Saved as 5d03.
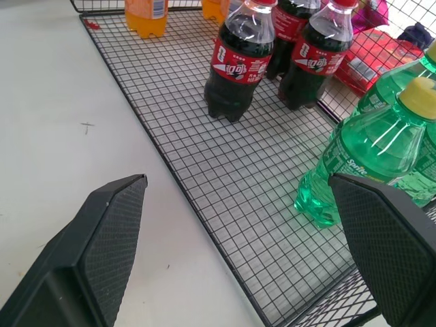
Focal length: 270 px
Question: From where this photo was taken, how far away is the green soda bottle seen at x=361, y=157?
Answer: around 20.4 cm

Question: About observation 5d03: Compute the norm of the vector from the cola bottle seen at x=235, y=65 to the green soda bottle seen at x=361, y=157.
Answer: around 15.0 cm

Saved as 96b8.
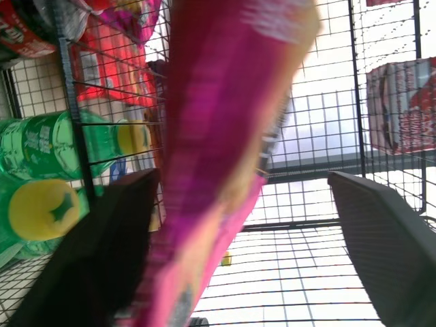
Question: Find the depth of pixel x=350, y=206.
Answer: around 8.5 cm

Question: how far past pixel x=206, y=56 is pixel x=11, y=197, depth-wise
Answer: around 6.8 cm

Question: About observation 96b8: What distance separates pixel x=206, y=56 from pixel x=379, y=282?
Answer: around 7.7 cm

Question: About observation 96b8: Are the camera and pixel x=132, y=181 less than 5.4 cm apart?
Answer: no

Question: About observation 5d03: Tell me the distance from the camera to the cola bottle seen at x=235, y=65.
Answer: around 27.5 cm

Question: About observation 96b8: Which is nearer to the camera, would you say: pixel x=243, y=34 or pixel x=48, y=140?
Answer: pixel x=243, y=34

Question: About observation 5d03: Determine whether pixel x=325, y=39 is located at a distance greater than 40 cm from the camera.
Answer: no

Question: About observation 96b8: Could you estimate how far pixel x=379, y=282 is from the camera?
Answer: around 7.2 cm

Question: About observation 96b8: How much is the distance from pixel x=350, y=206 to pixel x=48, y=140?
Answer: around 21.7 cm

